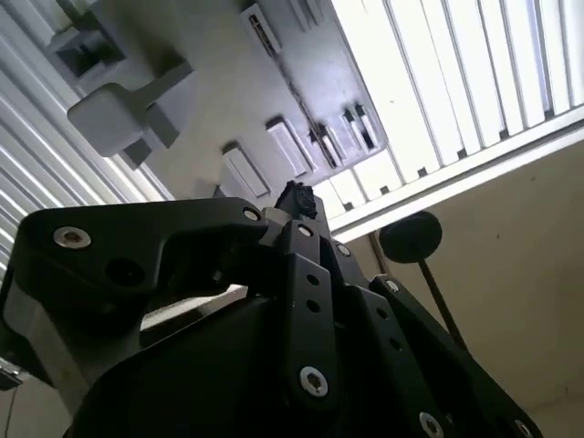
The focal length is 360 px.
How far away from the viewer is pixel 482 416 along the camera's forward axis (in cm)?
7.6

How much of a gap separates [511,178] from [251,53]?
123.1 centimetres

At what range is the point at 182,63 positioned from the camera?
0.281 meters

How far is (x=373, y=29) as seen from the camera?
11.22 inches

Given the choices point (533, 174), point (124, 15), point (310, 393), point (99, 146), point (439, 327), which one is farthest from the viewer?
point (533, 174)

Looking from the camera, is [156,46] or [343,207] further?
[343,207]

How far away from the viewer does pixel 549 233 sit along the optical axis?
1369mm

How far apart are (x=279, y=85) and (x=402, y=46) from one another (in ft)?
0.344

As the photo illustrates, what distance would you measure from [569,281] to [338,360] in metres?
1.853

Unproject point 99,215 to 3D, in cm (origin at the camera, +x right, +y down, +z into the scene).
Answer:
(-4.2, -0.1, 7.9)

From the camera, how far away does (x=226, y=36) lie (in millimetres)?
282

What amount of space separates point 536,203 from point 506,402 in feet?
4.846

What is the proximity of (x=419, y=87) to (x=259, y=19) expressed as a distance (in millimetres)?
146

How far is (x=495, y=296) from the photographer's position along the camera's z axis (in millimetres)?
1540

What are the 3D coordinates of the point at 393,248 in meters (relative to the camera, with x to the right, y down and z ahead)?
(0.387, 0.115, 1.359)

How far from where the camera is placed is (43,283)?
0.064 meters

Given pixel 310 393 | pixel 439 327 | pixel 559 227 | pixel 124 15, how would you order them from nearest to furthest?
pixel 310 393 < pixel 439 327 < pixel 124 15 < pixel 559 227

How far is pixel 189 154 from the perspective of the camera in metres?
0.333

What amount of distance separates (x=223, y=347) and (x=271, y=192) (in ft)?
0.949

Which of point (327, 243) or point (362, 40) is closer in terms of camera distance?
point (327, 243)

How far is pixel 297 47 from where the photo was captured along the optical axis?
28.6 cm

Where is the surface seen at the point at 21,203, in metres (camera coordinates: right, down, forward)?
(-0.277, -0.015, 0.367)

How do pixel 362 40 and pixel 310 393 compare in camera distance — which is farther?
pixel 362 40
